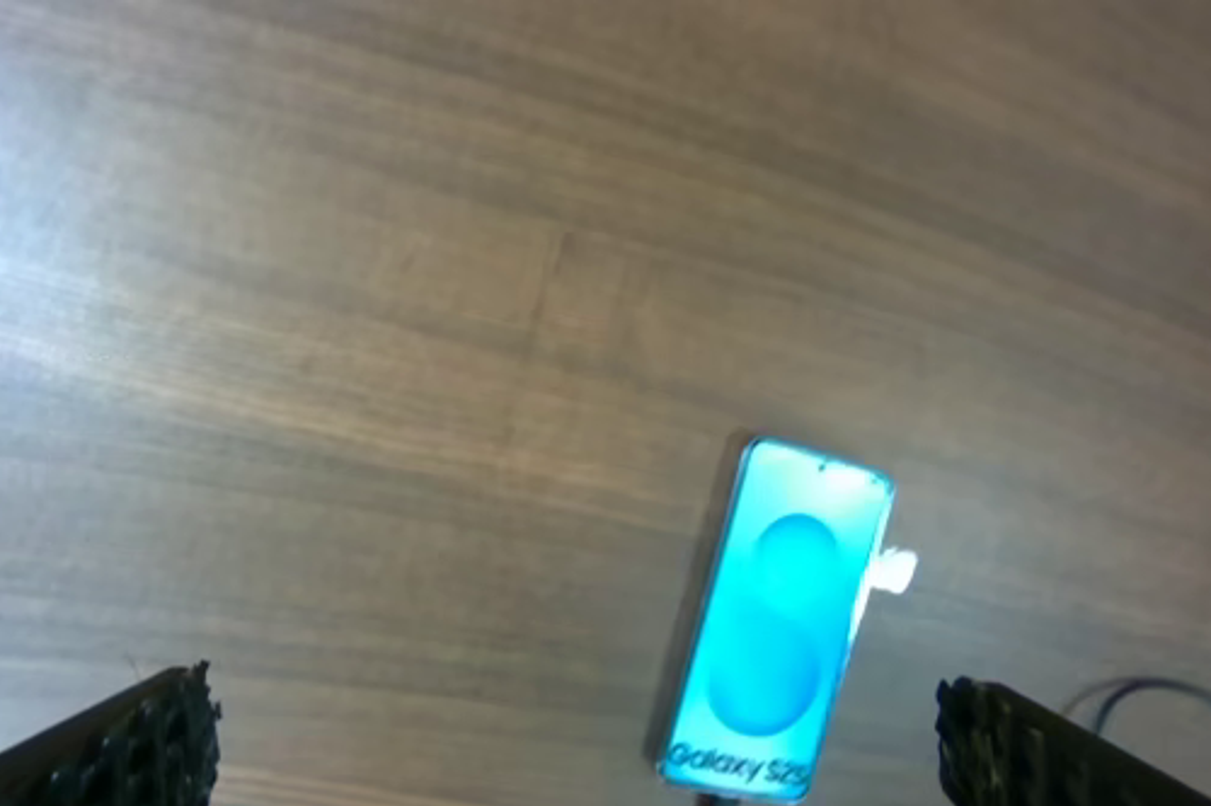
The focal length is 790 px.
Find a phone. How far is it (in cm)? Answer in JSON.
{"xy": [812, 504], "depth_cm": 32.6}
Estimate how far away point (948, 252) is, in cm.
34.7
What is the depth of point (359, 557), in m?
0.288
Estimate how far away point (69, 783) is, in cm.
7.0
